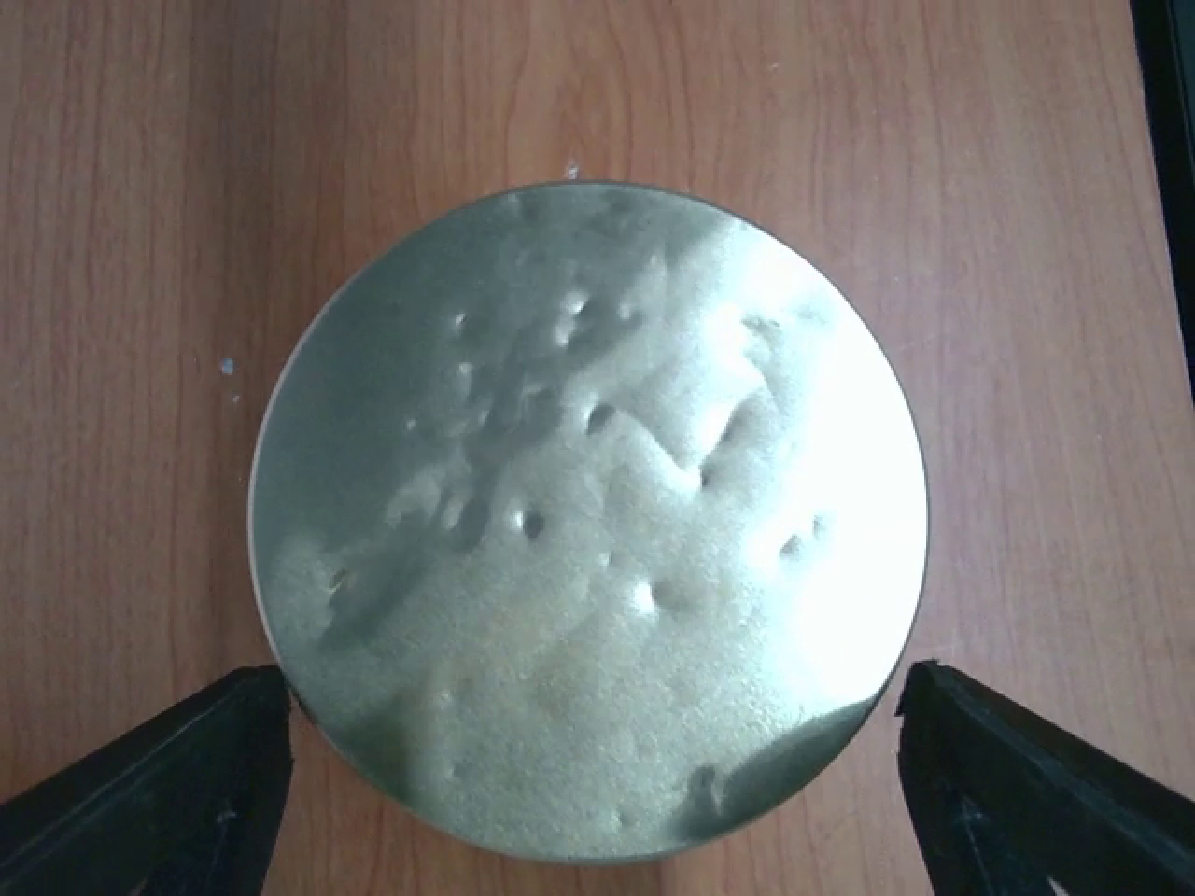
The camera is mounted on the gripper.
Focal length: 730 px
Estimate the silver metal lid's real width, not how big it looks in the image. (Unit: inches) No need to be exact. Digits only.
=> 3
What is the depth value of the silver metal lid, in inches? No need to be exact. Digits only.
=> 3
